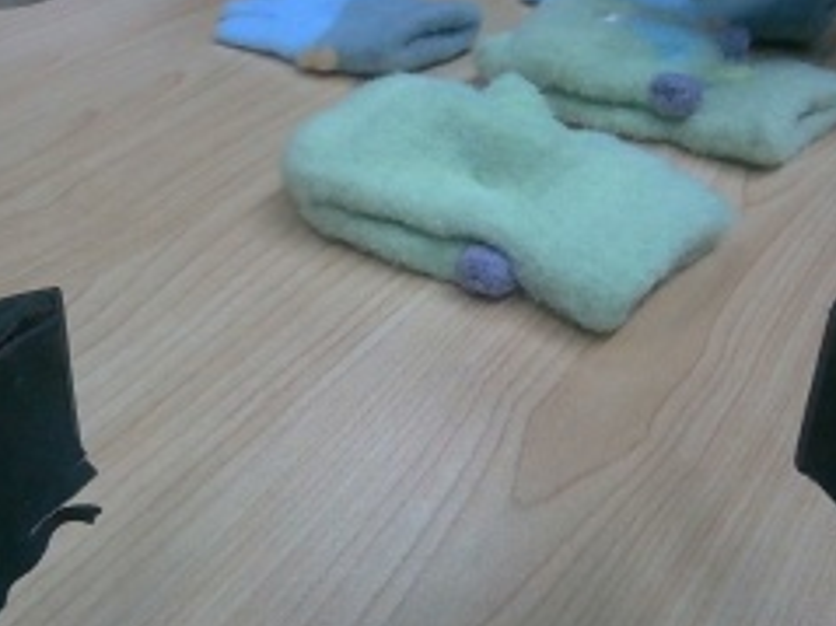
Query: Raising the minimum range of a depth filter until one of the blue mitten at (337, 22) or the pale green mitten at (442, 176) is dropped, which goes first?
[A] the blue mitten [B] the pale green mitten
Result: B
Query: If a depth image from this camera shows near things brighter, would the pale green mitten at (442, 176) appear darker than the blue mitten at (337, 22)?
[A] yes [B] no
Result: B
